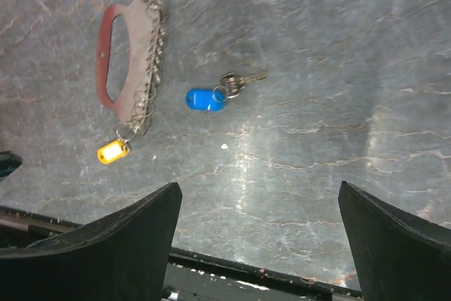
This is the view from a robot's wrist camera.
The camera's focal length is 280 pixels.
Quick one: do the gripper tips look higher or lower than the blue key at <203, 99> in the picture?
The gripper tips are lower in the picture.
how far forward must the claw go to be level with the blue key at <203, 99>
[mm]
Around 165mm to go.
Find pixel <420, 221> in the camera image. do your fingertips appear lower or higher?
The fingertips are higher in the camera image.
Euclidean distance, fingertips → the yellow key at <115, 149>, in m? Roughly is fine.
0.29m in a straight line.
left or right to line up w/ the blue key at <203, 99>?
Pretty sure it's left.
